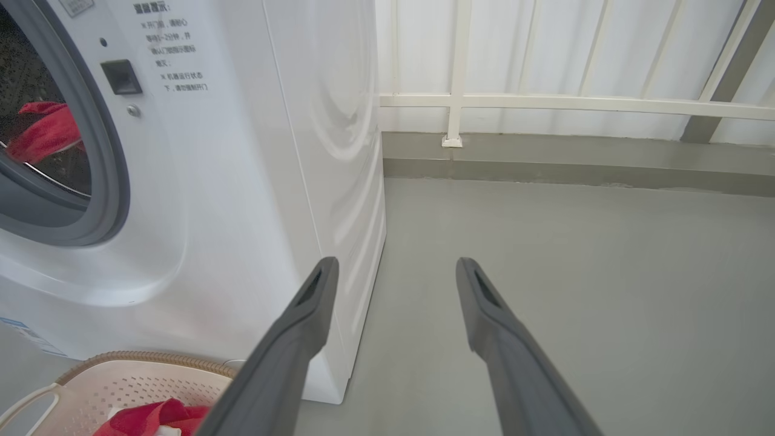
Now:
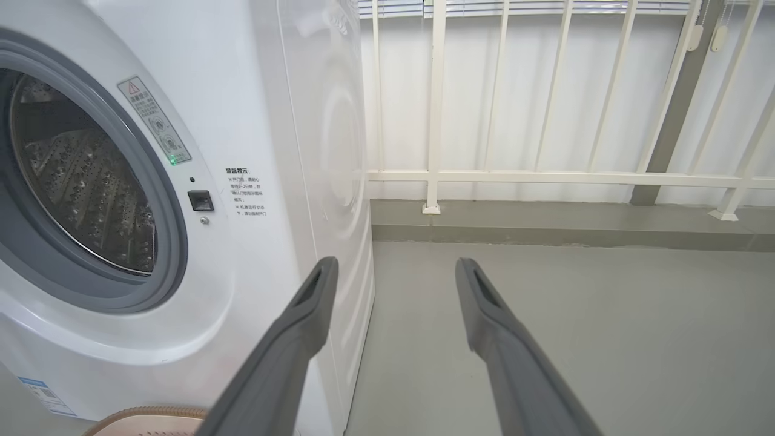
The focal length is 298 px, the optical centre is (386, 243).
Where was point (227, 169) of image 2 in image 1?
[137, 7]
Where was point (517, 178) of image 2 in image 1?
[556, 105]
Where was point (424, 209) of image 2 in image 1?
[443, 142]
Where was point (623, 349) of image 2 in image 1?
[666, 303]
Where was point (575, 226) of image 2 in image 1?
[618, 164]
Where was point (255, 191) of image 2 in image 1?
[185, 45]
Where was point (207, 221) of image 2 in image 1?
[137, 112]
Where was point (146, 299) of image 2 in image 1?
[92, 230]
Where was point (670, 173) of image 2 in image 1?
[737, 103]
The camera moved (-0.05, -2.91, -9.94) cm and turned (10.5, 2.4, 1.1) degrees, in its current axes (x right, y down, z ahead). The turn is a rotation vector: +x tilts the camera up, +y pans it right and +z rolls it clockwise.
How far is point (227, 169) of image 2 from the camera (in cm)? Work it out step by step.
Match in image 1: (137, 7)
Lens distortion: too large to triangulate
Depth by eye ≈ 26.4 cm
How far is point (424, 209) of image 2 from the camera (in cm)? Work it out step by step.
Match in image 1: (443, 142)
Lens distortion: small
Corrected for the turn = (443, 142) rotated by (-10.5, -2.4, -1.1) degrees = (427, 200)
Parallax in y = 200 - 209 = -9 px, too small to triangulate
Depth by eye ≈ 125.9 cm
